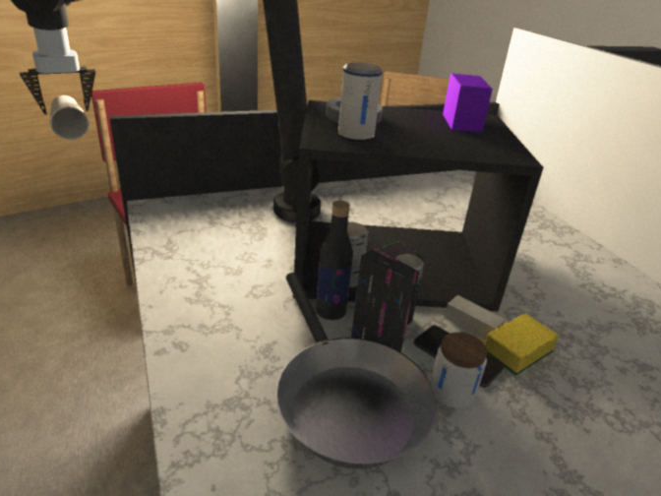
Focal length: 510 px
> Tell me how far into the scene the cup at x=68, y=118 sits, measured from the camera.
116.4 cm
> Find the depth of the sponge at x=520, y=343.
87.9 cm
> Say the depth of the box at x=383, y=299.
82.6 cm
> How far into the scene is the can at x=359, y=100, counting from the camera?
85.6 cm
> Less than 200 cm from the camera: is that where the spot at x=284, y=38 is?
yes
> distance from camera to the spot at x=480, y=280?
108.0 cm
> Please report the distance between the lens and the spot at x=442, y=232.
124.9 cm
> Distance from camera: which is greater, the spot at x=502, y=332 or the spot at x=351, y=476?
the spot at x=502, y=332
